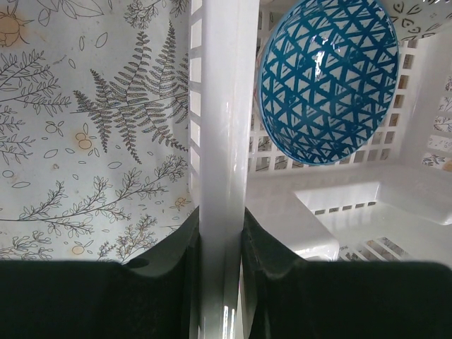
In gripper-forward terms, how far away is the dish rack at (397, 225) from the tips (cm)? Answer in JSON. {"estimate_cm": 8}
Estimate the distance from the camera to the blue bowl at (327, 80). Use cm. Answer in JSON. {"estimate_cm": 22}
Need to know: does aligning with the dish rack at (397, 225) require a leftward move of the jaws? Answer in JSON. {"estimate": false}
